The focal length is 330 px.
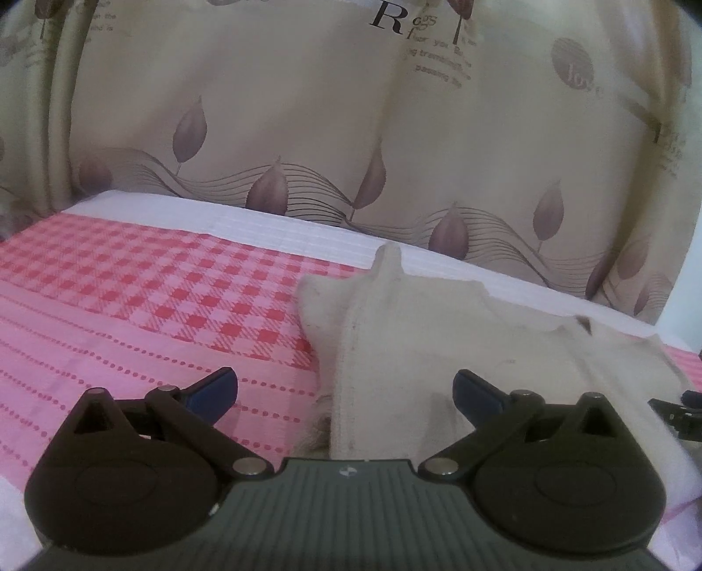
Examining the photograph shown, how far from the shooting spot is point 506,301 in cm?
34.2

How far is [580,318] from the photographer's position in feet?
1.148

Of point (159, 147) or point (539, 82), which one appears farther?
point (159, 147)

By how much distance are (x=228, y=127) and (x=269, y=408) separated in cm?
36.9

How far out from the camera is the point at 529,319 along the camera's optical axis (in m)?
0.309

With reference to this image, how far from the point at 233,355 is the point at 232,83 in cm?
35.3

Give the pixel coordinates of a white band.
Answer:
[281, 228]

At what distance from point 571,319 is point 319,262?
0.322m

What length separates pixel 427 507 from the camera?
0.156 ft

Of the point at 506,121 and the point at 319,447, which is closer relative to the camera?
the point at 319,447

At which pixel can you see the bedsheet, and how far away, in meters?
[131, 298], 0.209 meters

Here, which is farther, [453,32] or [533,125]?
[533,125]

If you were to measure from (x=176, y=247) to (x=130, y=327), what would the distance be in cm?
12.9

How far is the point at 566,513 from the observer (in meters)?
0.038

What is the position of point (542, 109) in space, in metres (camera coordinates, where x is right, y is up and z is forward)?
(0.264, 0.243, 0.331)

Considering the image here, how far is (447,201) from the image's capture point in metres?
0.406

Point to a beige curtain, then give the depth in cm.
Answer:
(351, 131), 37.3 cm

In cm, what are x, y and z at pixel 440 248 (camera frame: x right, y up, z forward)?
(13.1, 5.8, 43.9)

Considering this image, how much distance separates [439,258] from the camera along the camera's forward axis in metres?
0.416

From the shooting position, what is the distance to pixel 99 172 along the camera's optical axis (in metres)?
0.371
